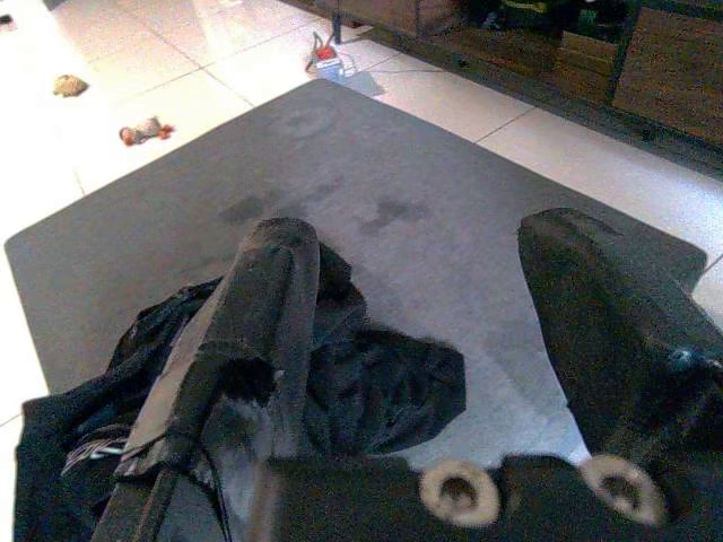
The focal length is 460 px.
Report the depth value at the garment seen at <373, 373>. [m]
Approx. 0.304 m
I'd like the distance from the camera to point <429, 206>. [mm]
Approx. 437 mm
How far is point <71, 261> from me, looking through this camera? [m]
Approx. 0.491 m
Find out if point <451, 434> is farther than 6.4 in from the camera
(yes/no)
Yes
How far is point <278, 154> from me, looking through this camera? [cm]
Approx. 54.5 cm
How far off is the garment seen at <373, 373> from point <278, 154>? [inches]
Approx. 13.1 in
